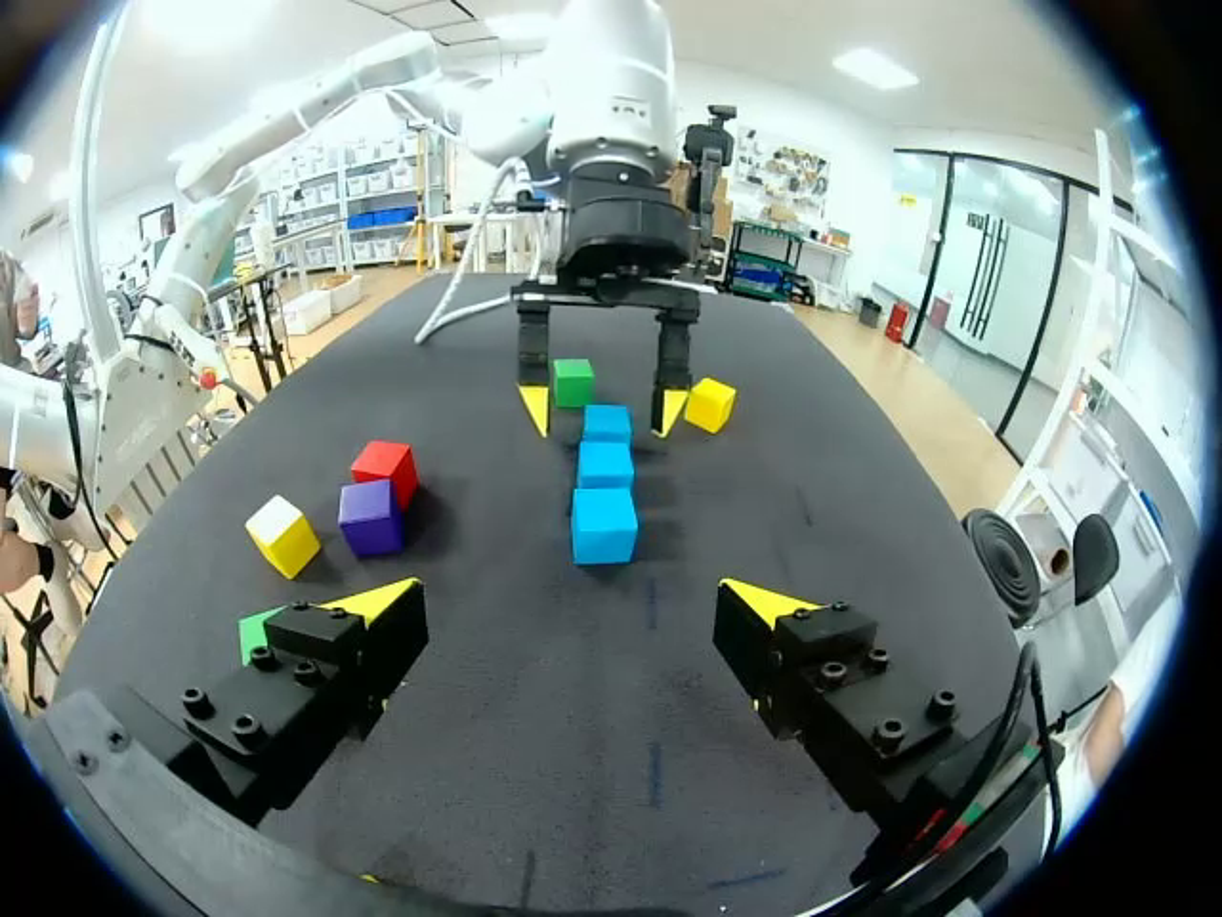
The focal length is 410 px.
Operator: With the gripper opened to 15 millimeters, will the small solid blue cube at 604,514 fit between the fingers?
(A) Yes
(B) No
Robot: B
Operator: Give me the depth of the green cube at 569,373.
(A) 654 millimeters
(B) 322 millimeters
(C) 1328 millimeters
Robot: B
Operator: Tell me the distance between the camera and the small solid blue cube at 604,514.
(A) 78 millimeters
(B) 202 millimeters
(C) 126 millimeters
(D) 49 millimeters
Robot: B
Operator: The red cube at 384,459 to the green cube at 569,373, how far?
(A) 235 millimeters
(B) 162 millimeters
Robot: B
